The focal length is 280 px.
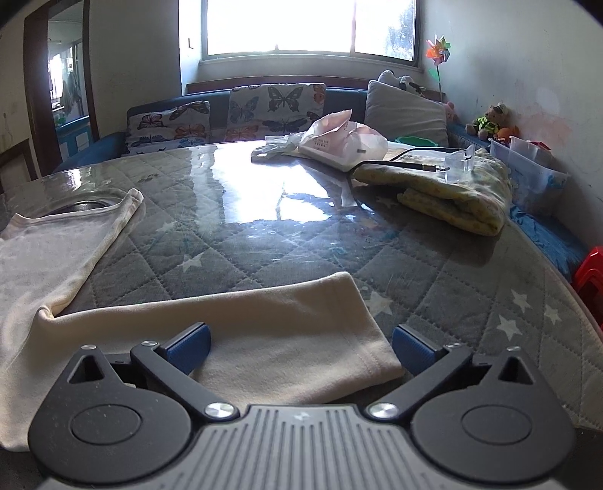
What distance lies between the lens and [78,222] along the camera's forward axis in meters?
0.276

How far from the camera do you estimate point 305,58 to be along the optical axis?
203.1 cm

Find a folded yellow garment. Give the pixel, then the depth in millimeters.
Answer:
[452,192], 251 millimeters

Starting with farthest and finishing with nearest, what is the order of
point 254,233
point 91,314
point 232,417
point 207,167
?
point 207,167, point 254,233, point 91,314, point 232,417

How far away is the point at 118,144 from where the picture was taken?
1484 millimetres

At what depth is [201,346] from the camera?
0.402 ft

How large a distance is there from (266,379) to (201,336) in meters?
0.038

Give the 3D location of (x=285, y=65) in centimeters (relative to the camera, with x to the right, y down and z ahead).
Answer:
(-14.3, -173.3, 205.3)

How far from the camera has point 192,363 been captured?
110 mm

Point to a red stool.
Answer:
[592,275]

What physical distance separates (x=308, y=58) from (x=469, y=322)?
262.8 centimetres

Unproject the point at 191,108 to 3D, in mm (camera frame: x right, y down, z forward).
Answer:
(-716, -993, 1532)

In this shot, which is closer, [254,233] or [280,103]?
[254,233]

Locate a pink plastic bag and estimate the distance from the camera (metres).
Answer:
[339, 140], 0.356 metres

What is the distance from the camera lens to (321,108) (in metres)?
1.599

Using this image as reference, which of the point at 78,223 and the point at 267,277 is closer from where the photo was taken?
the point at 267,277

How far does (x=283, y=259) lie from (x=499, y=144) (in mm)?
1451

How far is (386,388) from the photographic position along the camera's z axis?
130 millimetres

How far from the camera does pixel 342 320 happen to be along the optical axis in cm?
16.1

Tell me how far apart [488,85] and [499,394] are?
213.5 cm
